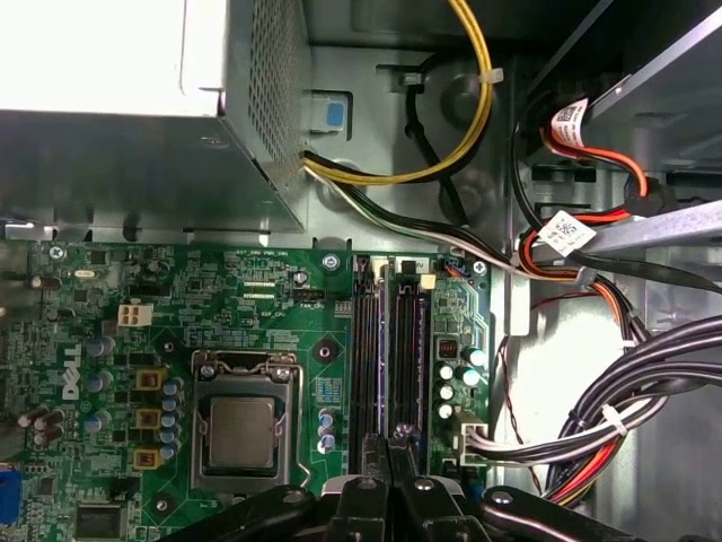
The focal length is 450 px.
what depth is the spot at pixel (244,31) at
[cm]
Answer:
9.0 centimetres or so.
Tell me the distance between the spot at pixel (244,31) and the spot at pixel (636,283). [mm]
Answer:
I'd say 178 millimetres.
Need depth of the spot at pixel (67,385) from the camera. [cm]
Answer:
Depth: 21.2 centimetres.
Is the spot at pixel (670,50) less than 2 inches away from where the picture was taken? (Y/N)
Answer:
N.
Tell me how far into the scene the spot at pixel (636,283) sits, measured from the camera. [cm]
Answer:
Roughly 18.6 centimetres.
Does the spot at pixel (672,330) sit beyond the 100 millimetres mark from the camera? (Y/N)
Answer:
Y.
